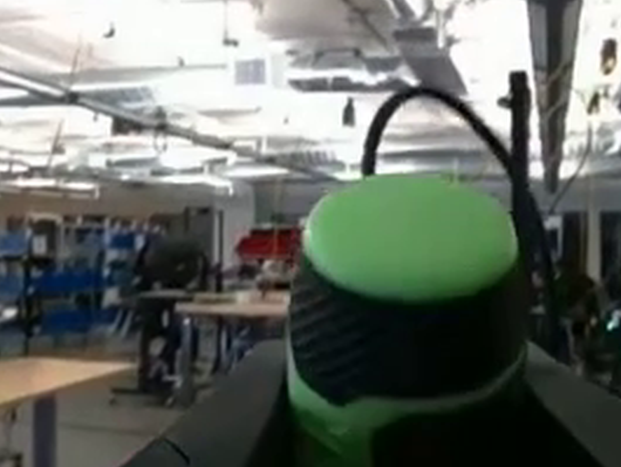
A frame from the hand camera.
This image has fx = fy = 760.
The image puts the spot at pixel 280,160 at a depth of 5.80 m.
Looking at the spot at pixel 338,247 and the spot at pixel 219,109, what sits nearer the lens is the spot at pixel 338,247.
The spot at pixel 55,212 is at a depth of 5.58 m.
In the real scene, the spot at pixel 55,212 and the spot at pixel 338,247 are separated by 5.80 m, point to point.
